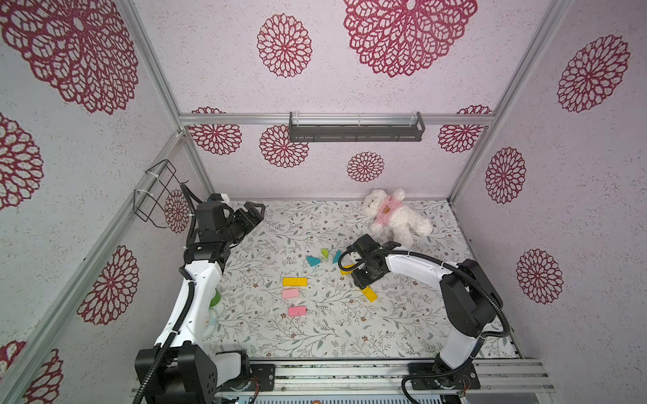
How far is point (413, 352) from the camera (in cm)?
80.3
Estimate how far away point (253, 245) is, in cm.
107.0
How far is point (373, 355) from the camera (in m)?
0.800
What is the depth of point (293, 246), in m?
1.070
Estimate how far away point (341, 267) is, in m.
0.790
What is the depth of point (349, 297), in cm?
92.3
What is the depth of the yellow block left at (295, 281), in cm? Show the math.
Real size: about 10.1 cm
Opposite edges: (282, 281), (308, 281)
Size in pixels = 308 - 282 = 26 px
Focal length: about 250 px
Depth = focal length * real size / size in pixels = 250 * 10.1 / 26 = 97.1 cm
